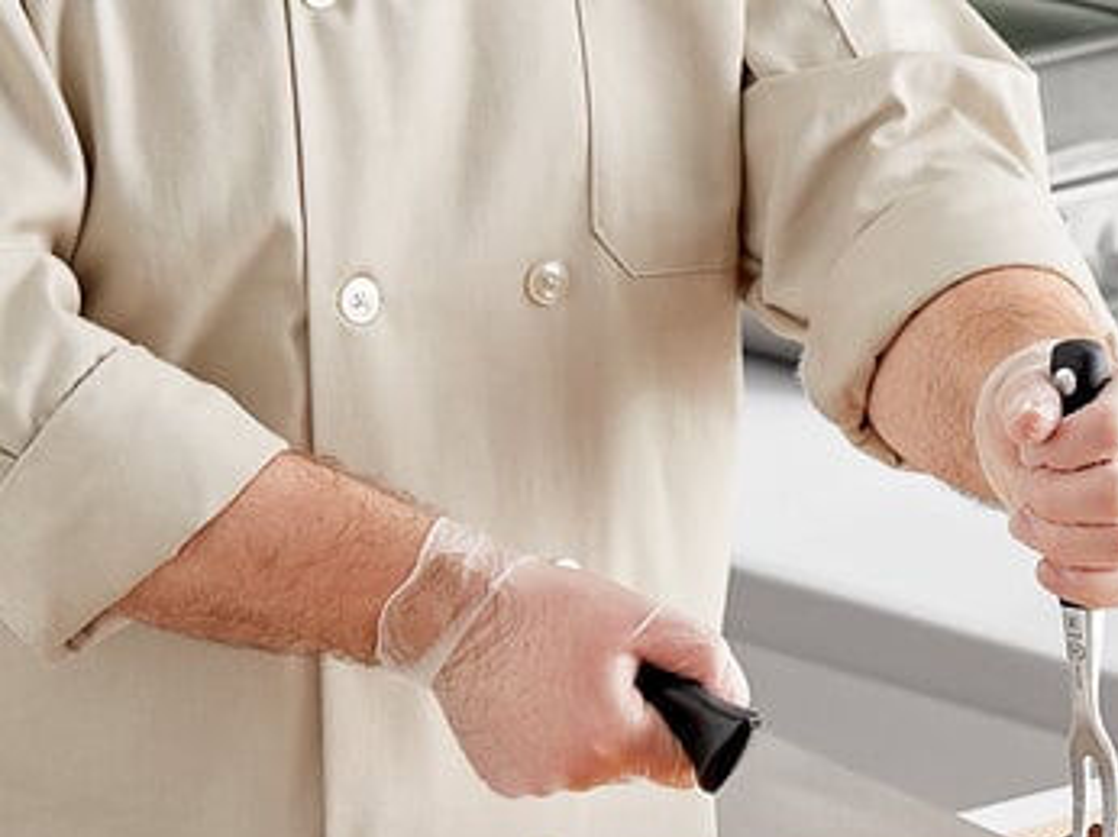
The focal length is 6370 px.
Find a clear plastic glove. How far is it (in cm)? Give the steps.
Location: (544, 664)
Edges: (392, 596), (744, 699)
Apparent size = sqrt((744 - 392)^2 + (699 - 596)^2) = 367 px
True size ≈ 15.6 cm
Distance from the camera = focal length * true size / apparent size = 6370 * 15.6 / 367 = 270.8 cm
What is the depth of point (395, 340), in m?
2.957
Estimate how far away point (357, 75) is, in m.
2.912
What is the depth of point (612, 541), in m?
3.071
